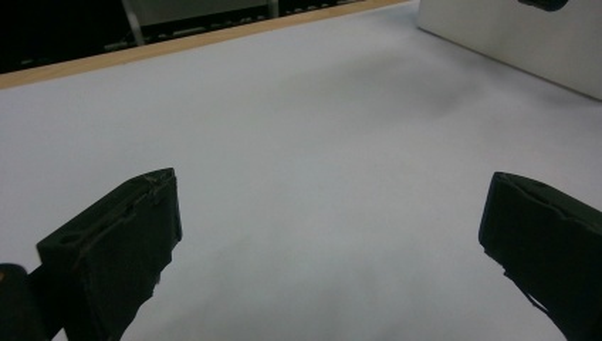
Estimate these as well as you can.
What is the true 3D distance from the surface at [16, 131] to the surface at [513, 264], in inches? 13.5
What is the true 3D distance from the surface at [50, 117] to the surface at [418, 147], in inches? 12.6
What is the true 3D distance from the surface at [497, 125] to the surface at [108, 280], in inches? 12.3
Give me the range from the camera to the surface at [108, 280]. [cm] 6.2
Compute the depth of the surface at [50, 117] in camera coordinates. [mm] 269
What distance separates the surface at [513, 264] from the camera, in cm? 8.0
